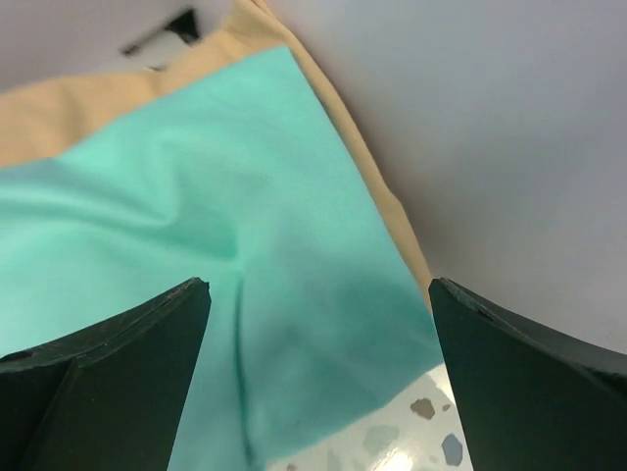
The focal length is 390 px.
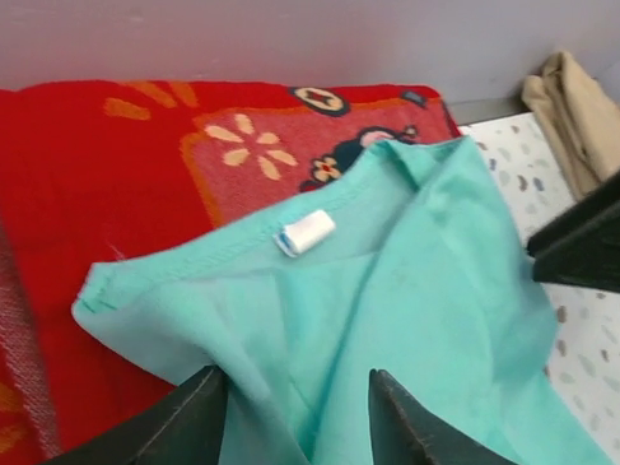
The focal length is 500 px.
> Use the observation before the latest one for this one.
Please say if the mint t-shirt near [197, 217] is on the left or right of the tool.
left
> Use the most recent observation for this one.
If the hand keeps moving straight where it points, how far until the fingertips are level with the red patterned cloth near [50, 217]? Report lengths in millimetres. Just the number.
60
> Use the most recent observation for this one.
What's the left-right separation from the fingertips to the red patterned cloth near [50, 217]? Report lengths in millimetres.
left by 90
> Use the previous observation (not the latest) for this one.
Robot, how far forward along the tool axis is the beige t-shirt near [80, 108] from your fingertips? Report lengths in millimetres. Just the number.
121
